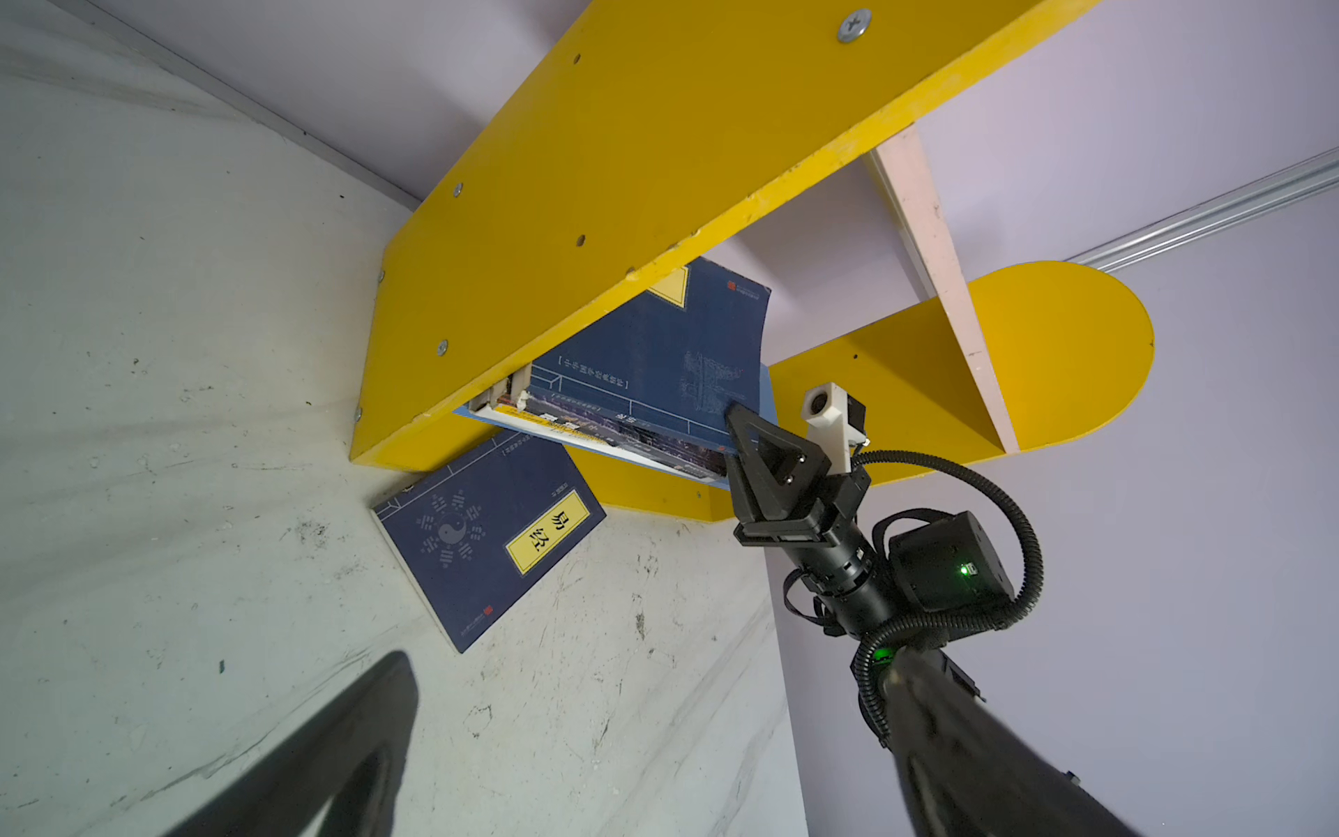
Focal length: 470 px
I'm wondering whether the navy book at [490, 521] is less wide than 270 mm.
yes

